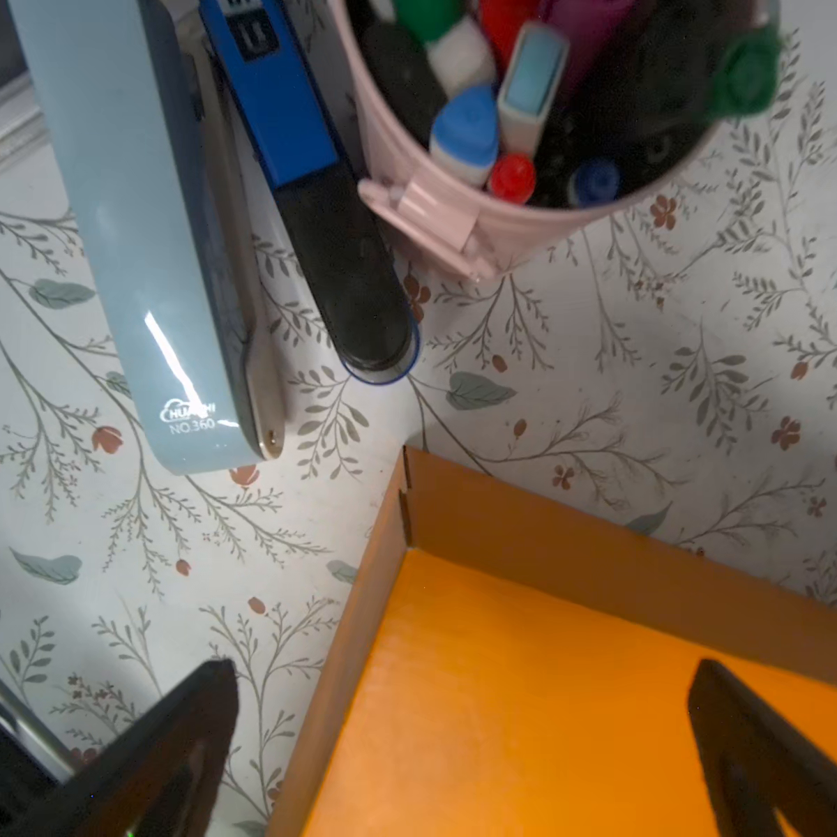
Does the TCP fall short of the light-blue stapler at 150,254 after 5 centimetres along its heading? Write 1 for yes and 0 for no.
1
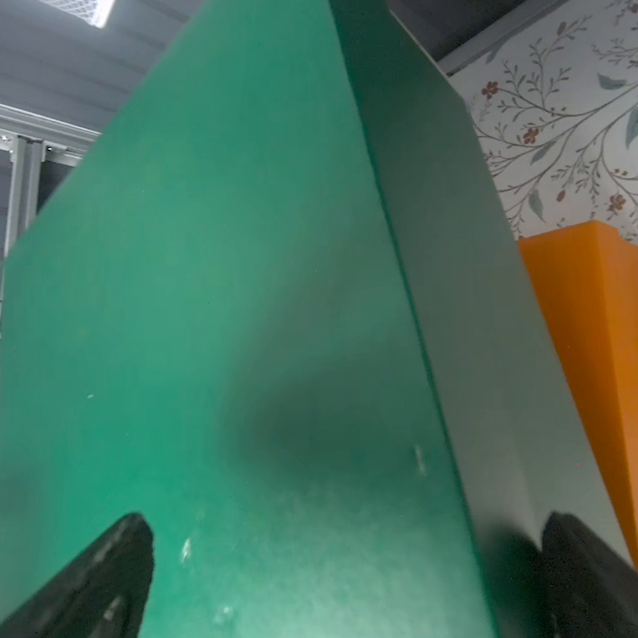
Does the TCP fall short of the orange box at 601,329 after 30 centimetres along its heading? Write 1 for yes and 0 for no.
0
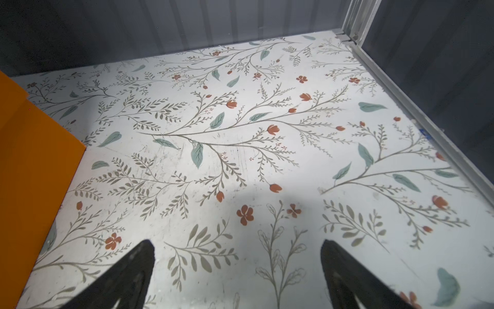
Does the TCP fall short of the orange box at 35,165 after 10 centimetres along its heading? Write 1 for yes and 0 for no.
0
